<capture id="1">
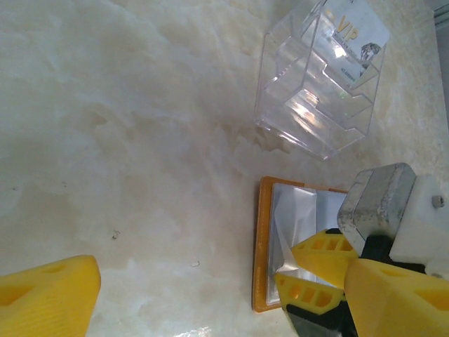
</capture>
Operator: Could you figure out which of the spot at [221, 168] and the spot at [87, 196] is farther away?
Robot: the spot at [221, 168]
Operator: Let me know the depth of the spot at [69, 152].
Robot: 0.145 metres
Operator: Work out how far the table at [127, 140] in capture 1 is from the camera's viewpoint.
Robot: 0.165 metres
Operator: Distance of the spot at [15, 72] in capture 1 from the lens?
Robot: 0.135 metres
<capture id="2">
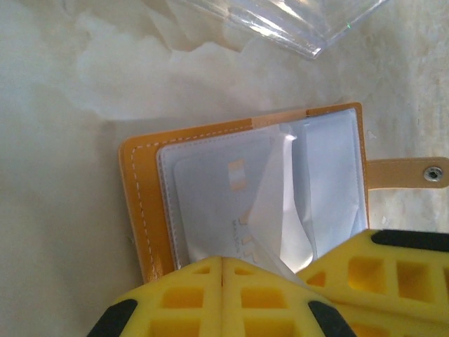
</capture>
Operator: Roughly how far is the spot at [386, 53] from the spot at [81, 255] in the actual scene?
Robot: 0.250 metres
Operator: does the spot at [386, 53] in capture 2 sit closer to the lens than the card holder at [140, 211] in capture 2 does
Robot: no
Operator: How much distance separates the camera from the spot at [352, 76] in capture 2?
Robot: 0.182 metres
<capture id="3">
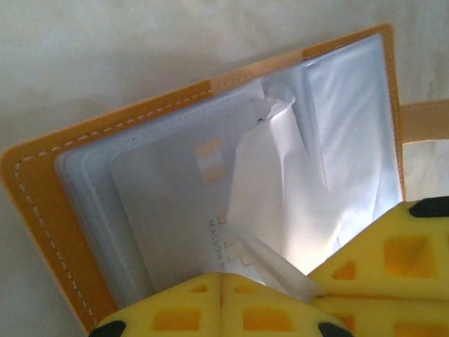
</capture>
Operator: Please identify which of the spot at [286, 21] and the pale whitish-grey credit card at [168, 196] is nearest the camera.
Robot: the pale whitish-grey credit card at [168, 196]
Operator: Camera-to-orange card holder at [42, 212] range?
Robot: 0.070 metres
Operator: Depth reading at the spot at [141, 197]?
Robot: 0.079 metres
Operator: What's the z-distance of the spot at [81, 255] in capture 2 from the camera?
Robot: 0.079 metres
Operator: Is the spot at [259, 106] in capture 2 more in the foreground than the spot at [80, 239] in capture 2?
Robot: no
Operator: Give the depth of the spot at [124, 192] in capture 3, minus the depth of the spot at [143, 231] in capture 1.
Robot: -0.088 metres
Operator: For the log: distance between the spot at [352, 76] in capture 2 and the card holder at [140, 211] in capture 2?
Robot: 0.166 metres
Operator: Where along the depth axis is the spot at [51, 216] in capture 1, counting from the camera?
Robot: 0.137 metres
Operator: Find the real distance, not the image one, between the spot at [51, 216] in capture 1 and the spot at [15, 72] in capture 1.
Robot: 0.074 metres
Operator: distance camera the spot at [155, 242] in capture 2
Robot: 0.089 metres
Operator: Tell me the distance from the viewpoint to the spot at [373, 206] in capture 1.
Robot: 0.119 metres
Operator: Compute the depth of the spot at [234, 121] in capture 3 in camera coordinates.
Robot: 0.095 metres
